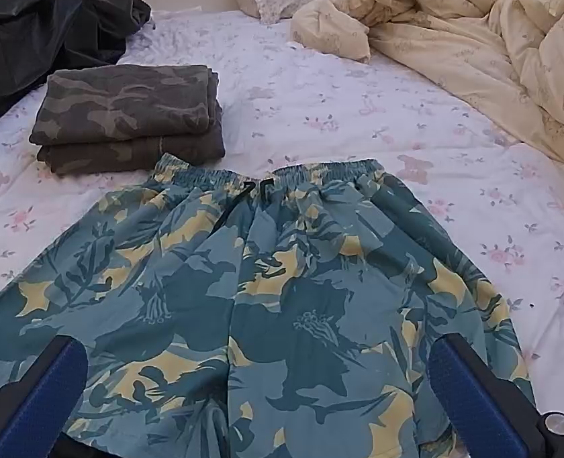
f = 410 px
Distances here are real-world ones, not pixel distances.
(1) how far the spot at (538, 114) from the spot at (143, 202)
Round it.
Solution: 65cm.
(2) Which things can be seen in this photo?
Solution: In view are patterned shorts, a folded camouflage stack, a floral bedsheet, rumpled cream bedding, some dark fabric and two blue gripper fingers.
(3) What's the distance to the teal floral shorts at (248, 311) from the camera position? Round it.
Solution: 34cm.
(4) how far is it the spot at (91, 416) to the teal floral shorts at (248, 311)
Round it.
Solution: 15cm.
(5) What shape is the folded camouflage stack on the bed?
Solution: The folded camouflage stack is roughly rectangular.
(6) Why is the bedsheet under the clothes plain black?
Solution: The bedsheet isn't plain black; it is whitish with a pink floral print.
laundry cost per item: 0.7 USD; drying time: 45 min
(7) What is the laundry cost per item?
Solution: 0.7 USD
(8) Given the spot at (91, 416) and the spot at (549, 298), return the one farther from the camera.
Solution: The spot at (549, 298).
